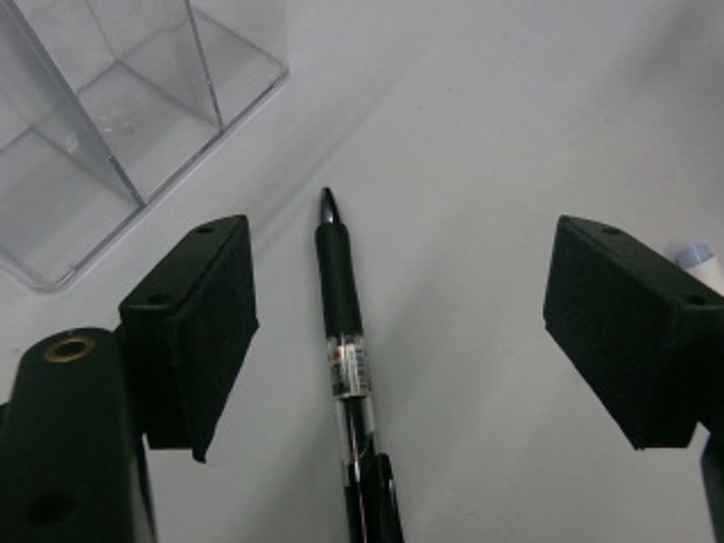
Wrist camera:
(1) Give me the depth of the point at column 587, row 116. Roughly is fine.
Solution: Approximately 0.21m
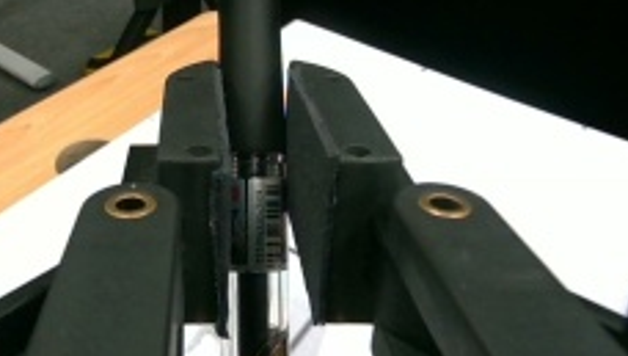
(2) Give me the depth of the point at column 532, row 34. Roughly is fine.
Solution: Approximately 0.82m
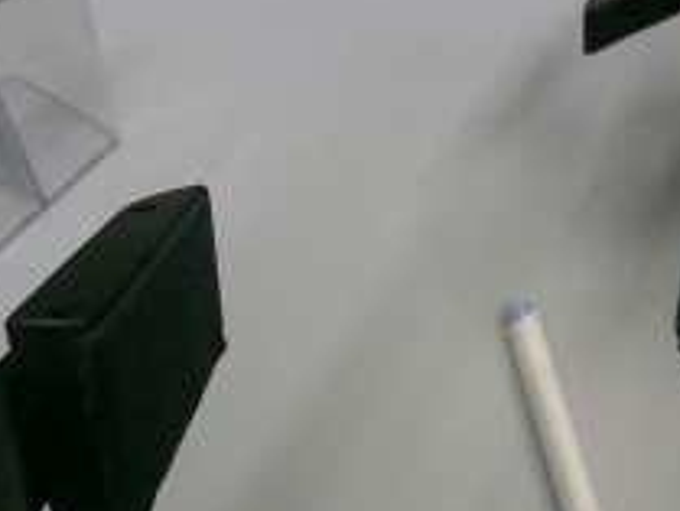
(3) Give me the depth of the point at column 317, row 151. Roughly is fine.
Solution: Approximately 0.30m
